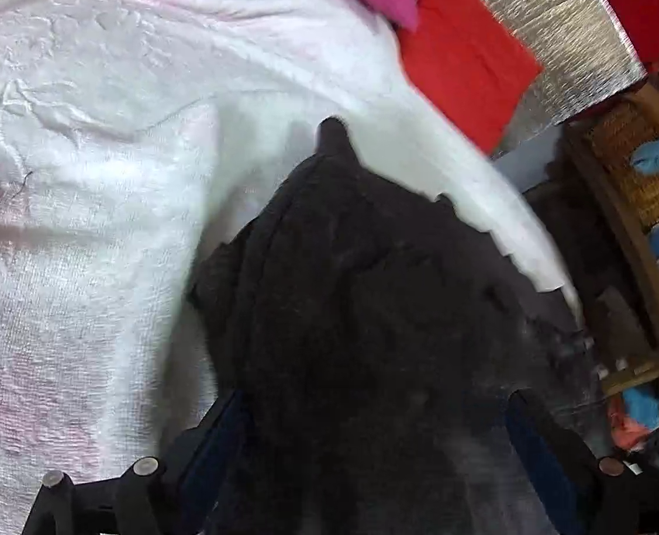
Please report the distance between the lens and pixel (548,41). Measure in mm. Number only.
669
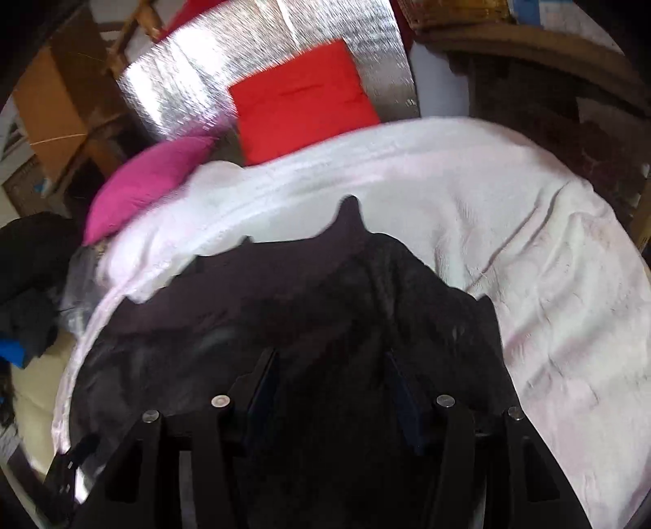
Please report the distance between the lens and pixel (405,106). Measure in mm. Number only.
693
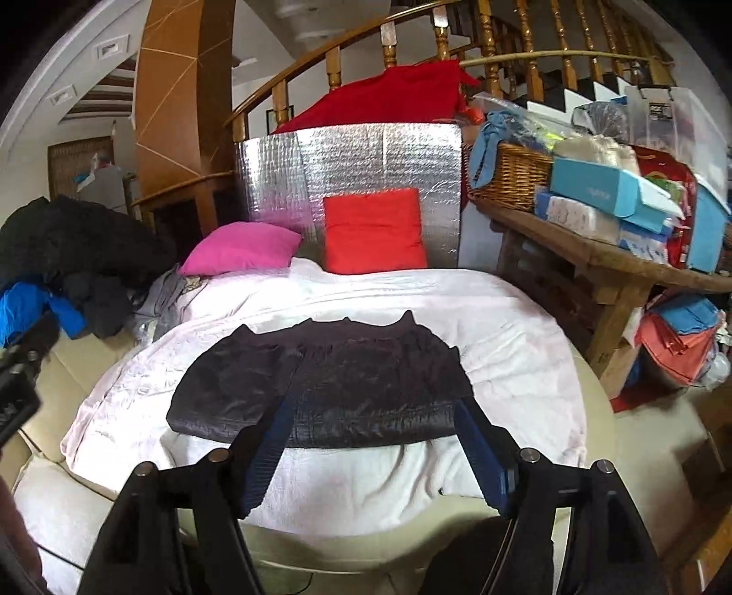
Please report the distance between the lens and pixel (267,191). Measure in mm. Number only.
1121
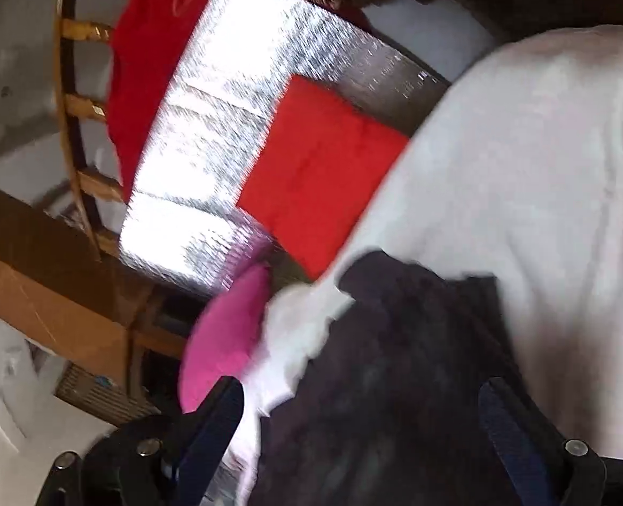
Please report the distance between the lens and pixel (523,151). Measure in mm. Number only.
269
